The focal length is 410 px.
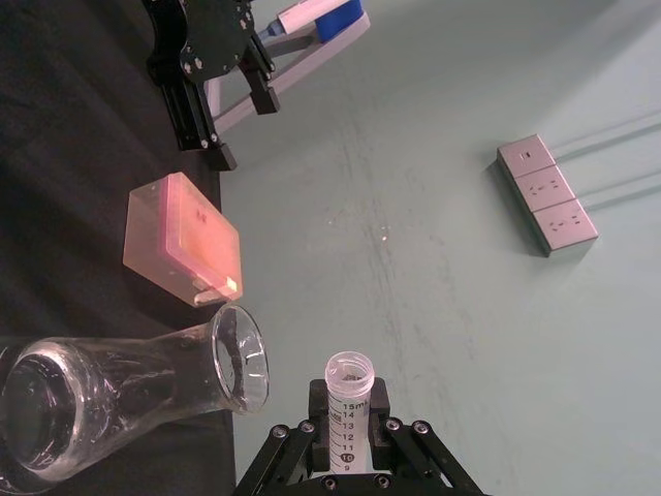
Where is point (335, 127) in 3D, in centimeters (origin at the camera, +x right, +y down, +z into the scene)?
(1.5, -30.8, 103.3)

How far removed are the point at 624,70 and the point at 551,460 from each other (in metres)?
0.820

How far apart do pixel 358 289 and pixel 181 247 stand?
0.538m

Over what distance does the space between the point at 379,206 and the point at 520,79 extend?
1.491 ft

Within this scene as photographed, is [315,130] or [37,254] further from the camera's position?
[315,130]

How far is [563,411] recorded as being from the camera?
64.7 cm

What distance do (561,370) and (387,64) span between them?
0.835 meters

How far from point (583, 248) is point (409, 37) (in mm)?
719

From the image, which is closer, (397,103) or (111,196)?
(111,196)

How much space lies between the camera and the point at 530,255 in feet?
2.529

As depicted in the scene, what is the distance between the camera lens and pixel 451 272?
79.8cm

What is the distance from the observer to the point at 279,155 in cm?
104.5

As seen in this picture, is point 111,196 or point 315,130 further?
point 315,130

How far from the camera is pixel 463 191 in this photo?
86.2 cm

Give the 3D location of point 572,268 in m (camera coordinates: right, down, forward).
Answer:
(0.446, 0.035, 0.740)

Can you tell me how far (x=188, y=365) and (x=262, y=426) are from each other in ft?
2.297

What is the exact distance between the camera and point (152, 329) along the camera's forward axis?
0.350m

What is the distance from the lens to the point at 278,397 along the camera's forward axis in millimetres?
791

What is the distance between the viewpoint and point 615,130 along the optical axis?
828mm

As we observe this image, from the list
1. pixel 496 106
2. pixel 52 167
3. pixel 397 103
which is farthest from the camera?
pixel 397 103

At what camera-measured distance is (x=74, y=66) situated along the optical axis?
0.345 meters

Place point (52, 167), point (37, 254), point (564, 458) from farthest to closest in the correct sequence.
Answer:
point (564, 458), point (52, 167), point (37, 254)

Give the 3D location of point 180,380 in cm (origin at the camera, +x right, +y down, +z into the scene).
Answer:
(-5.5, 4.9, 15.0)
